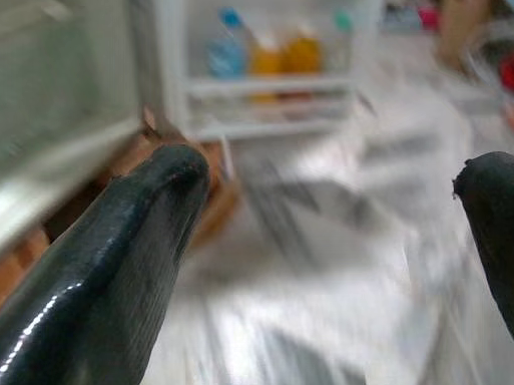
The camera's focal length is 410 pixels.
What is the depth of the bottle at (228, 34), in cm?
73.8
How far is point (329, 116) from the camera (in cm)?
89.4
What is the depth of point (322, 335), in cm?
82.5
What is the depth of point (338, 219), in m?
1.038
